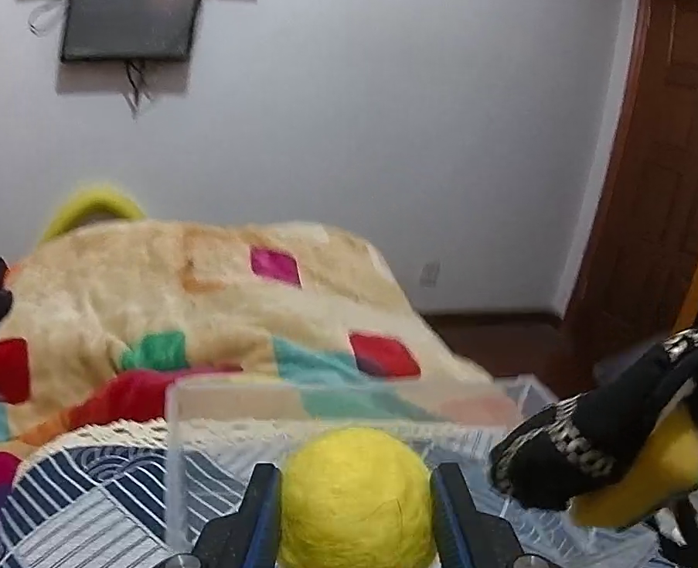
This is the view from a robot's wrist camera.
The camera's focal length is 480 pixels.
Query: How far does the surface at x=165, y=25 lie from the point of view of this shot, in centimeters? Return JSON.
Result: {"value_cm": 116.1}
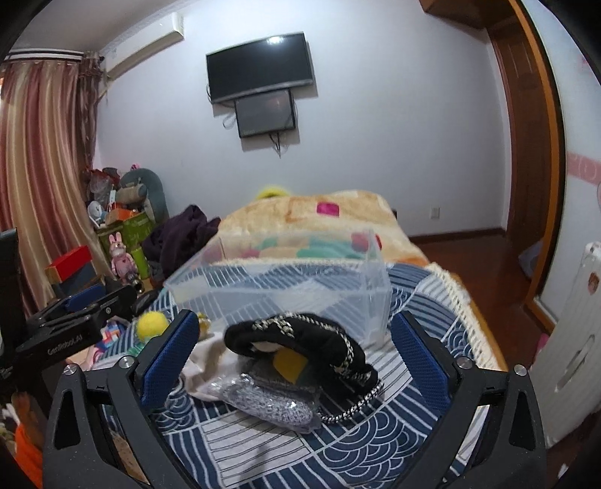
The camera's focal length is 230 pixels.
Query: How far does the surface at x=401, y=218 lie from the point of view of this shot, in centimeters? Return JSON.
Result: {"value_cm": 166.2}
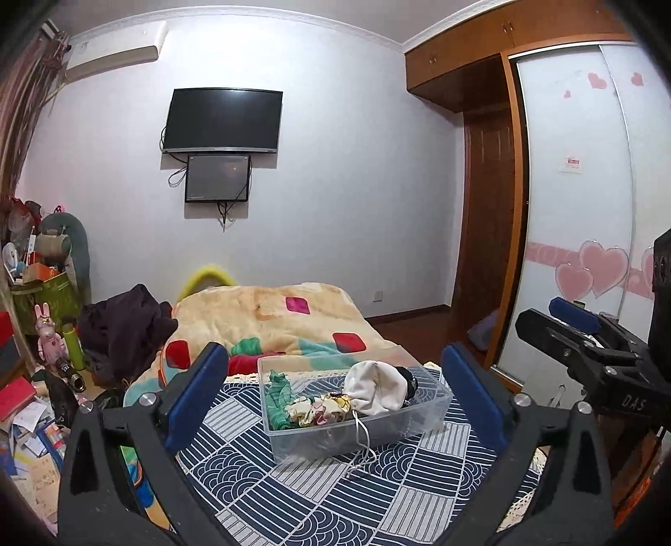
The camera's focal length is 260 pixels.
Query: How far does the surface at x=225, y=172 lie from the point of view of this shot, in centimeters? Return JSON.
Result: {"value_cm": 134.7}
